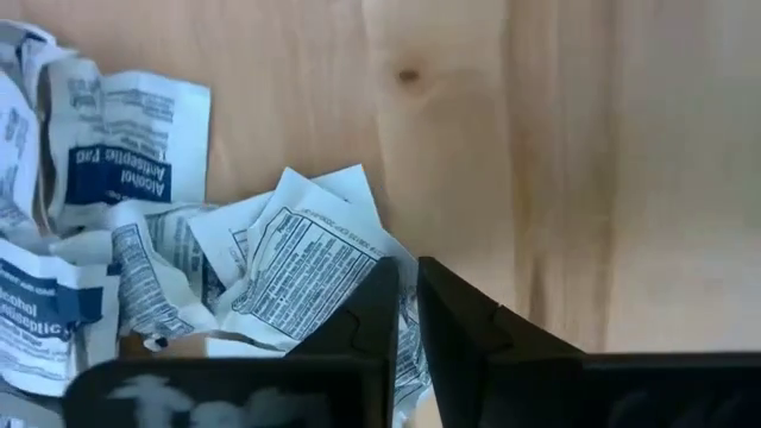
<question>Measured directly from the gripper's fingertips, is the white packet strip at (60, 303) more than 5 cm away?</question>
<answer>Yes.</answer>
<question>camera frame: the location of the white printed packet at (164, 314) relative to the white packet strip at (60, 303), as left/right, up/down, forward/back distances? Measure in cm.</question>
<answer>right by 2.1, down by 0.5, forward by 1.0</answer>
